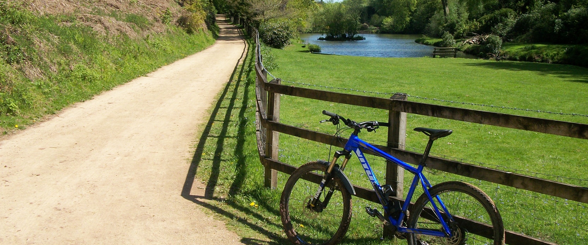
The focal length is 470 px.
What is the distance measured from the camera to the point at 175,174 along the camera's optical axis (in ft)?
22.3

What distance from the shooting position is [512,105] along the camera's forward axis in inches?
636

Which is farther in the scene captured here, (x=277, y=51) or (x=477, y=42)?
(x=477, y=42)

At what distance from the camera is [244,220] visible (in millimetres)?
5174

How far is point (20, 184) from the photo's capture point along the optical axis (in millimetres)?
6079

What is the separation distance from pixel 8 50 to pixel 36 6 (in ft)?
19.1

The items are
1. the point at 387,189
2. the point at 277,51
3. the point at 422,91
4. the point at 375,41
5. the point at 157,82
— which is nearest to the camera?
the point at 387,189

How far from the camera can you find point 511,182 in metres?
3.64

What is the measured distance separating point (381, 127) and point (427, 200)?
28.0 ft

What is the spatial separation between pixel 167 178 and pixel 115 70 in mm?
10598

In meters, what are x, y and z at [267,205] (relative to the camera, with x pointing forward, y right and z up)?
(5.63, -0.32, -0.99)

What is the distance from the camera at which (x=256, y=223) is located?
5104mm

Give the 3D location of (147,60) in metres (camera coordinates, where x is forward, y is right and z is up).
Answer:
(19.55, -6.12, 2.59)

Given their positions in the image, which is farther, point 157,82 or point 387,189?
point 157,82

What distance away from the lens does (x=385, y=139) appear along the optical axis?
37.1 ft

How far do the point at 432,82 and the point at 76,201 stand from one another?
62.3 feet

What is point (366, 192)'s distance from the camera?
15.1 ft

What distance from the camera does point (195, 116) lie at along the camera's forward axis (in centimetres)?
1096

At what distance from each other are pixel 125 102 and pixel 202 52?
18.1 meters

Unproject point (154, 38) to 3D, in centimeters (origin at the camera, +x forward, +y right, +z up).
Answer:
(2378, -711, 429)

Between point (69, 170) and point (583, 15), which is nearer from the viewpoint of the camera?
point (69, 170)

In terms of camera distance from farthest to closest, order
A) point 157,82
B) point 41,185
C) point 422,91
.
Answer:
point 422,91
point 157,82
point 41,185

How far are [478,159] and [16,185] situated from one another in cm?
816
